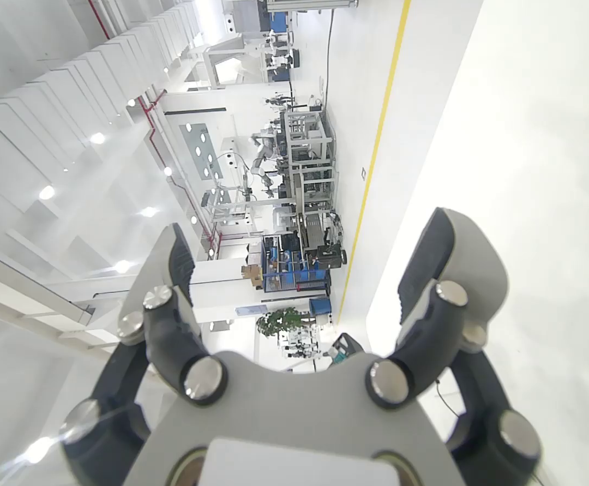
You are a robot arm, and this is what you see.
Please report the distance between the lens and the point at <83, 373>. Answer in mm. 5138 mm
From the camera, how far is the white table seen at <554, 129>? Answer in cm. 19.2 cm
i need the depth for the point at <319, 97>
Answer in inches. 181.8 in
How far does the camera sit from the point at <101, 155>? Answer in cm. 480.2 cm
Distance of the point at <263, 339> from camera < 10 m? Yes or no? Yes
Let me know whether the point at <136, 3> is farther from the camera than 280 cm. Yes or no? Yes
